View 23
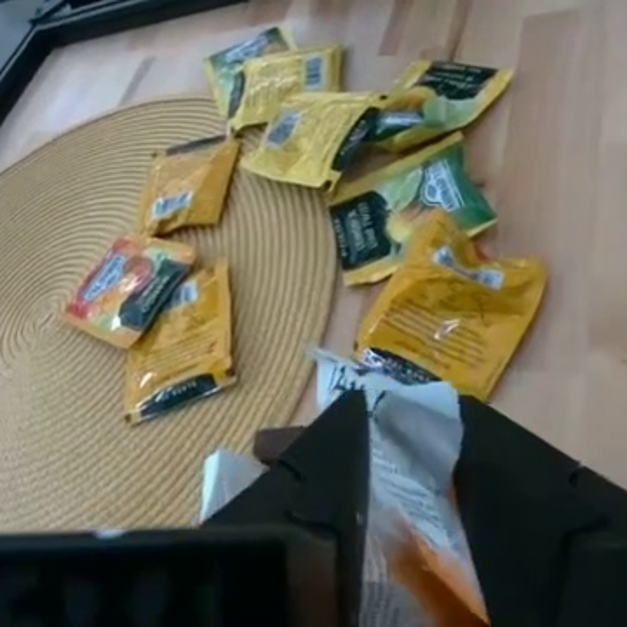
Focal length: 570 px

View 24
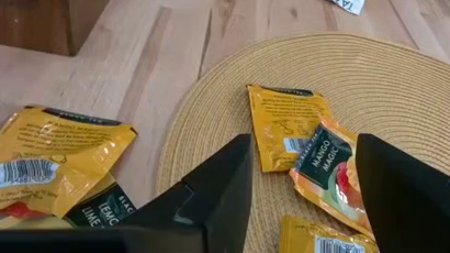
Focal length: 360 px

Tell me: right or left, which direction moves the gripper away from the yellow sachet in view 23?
left
